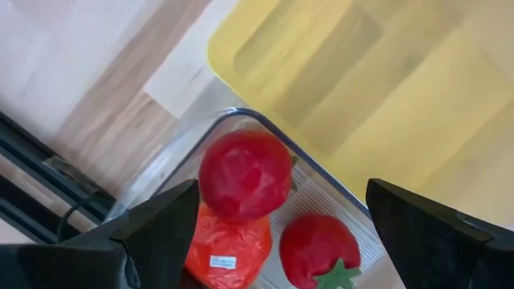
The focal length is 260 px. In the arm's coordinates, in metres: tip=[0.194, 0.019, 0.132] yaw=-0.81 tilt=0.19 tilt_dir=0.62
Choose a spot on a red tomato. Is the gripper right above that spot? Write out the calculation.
Red tomato: at (245, 177)
Where the gripper would land: (273, 161)
Error right in the picture ≈ -0.018 m
Error up in the picture ≈ -0.009 m
Picture right, in the arm's axes = (cos(yaw), sin(yaw)) = (cos(-0.81), sin(-0.81)) = (0.689, -0.724)
Picture up, in the arm's axes = (-sin(yaw), cos(yaw)) = (0.724, 0.689)
Move = error right · picture right + error up · picture up = -0.018 · (0.689, -0.724) + (-0.009) · (0.724, 0.689) = (-0.019, 0.007) m
Goal = tip + move = (0.194, 0.019) + (-0.019, 0.007) = (0.175, 0.026) m
Length of the move = √((-0.019)² + 0.007²) = 0.02025 m
Lined up (within 0.02 m)? 0.02025 ≥ 0.02, so no
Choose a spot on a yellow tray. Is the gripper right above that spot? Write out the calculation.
Yellow tray: at (377, 75)
Where the gripper would land: (273, 161)
Error right in the picture ≈ 0.100 m
Error up in the picture ≈ 0.063 m
Picture right, in the arm's axes = (cos(yaw), sin(yaw)) = (cos(-0.81), sin(-0.81)) = (0.689, -0.724)
Picture up, in the arm's axes = (-sin(yaw), cos(yaw)) = (0.724, 0.689)
Move = error right · picture right + error up · picture up = 0.100 · (0.689, -0.724) + 0.063 · (0.724, 0.689) = (0.115, -0.029) m
Goal = tip + move = (0.194, 0.019) + (0.115, -0.029) = (0.309, -0.010) m
Length of the move = √(0.115² + (-0.029)²) = 0.119 m
Lined up (within 0.02 m)? 0.119 ≥ 0.02, so no
